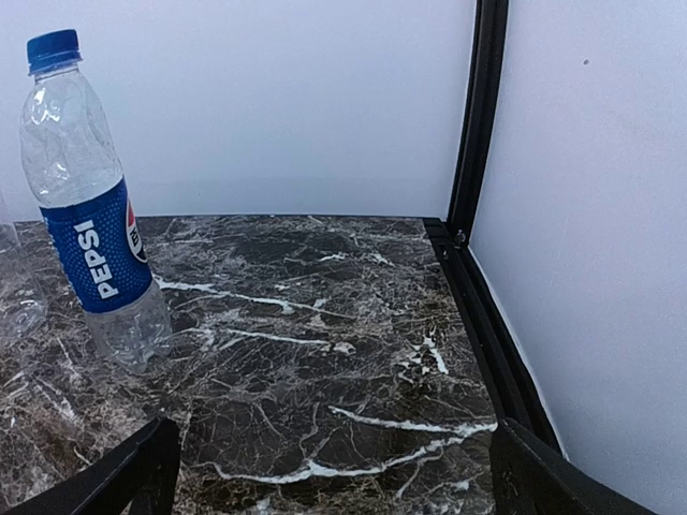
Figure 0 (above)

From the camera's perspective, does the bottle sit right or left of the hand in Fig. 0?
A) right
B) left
B
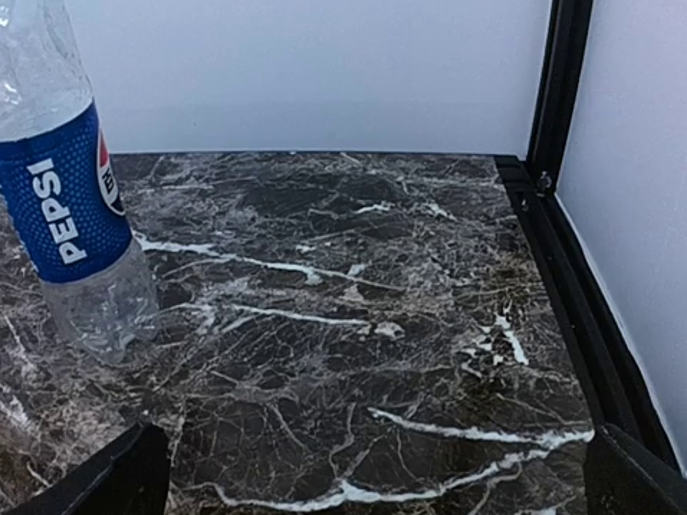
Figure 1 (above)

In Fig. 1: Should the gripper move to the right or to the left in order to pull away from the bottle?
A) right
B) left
A
